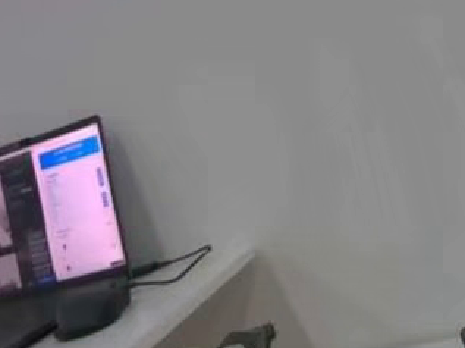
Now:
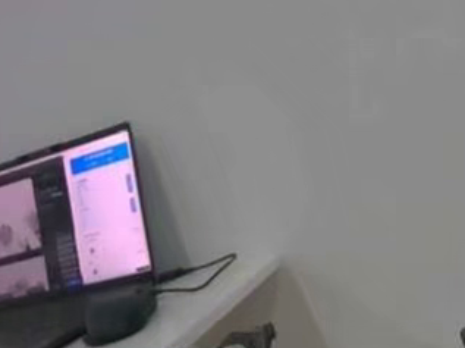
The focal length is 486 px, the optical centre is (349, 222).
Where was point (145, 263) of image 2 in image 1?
[119, 257]
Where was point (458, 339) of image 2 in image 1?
[434, 324]
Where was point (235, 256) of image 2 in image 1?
[210, 248]
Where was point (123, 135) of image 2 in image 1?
[93, 129]
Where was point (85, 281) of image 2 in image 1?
[59, 277]
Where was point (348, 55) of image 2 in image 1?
[318, 43]
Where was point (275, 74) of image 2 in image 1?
[245, 63]
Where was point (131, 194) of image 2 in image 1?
[102, 188]
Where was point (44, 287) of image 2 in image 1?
[17, 284]
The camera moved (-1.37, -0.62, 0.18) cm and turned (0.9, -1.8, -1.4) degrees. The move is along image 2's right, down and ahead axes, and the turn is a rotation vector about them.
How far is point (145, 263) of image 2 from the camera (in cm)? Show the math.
Match in image 1: (119, 257)
Lens distortion: small
Corrected for the turn = (119, 257) rotated by (-0.9, 1.8, 1.4) degrees = (136, 259)
Parallax in x = 136 - 145 = -9 px, too small to triangulate
Estimated depth ~ 71.3 cm
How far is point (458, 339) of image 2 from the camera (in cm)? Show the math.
Match in image 1: (434, 324)
Lens distortion: small
Corrected for the turn = (434, 324) rotated by (-0.9, 1.8, 1.4) degrees = (448, 335)
Parallax in x = 448 - 458 = -10 px
Pixels from centre = 448 - 349 = 99 px
Depth = (focal length * move right - pixels from centre * move ahead) / parallax = (486 * (-1.37) - 99 * 0.18) / (-10) = (-665.82 - 17.82) / (-10) = -683.64 / (-10) = 68.4 cm
